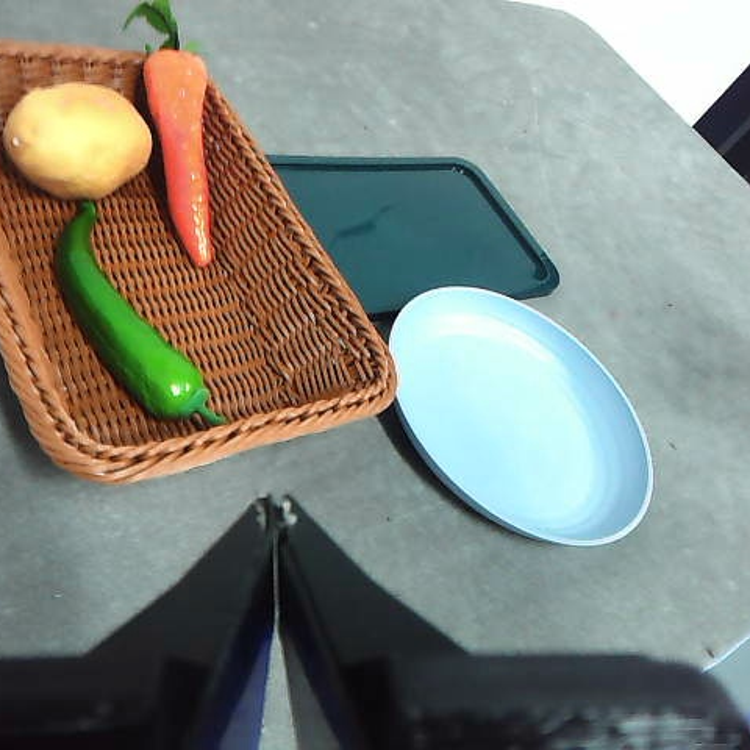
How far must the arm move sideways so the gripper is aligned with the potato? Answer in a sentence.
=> Laterally, the potato lies away from the gripper tips by 10.9 centimeters to the left.
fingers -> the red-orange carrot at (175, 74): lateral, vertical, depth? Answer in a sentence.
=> Your fingertips get to the red-orange carrot at (175, 74) if you move the hand 6.2 centimeters to the left, 9.3 centimeters up and 36.5 centimeters forward.
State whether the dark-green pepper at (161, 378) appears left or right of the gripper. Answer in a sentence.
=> To reach the dark-green pepper, the hand has to go left.
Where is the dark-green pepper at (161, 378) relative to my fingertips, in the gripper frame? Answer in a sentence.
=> It's 5.6 centimeters to the left, 5.1 centimeters down and 20.9 centimeters forward.
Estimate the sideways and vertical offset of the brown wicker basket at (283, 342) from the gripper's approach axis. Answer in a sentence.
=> The gripper should go 0.5 centimeters to the right and 5.6 centimeters down.
